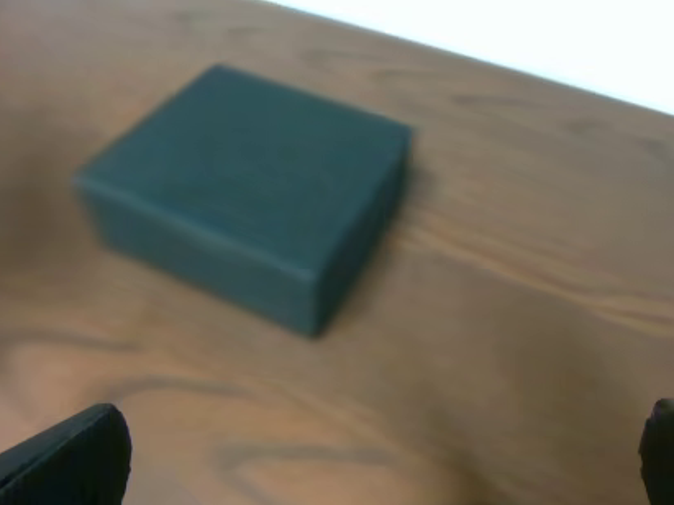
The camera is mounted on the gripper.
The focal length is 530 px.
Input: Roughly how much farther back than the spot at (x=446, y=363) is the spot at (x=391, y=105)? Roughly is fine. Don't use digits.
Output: twenty-one centimetres
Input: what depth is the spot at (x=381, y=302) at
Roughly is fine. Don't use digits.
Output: forty-three centimetres
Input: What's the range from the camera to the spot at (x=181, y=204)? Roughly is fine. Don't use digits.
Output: thirty-eight centimetres
